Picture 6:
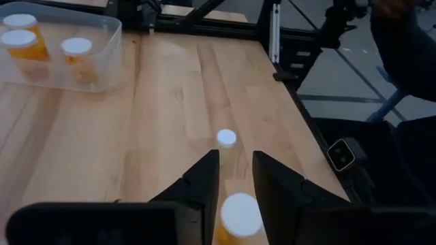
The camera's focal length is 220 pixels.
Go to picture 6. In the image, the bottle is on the left.
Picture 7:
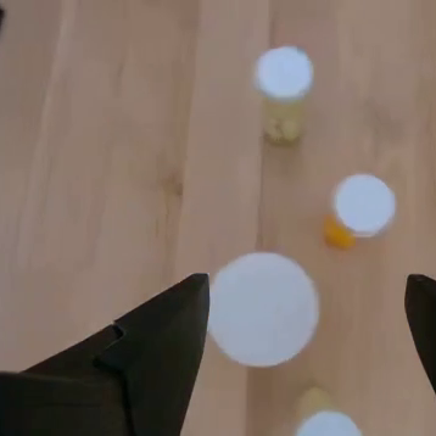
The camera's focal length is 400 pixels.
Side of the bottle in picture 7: right.
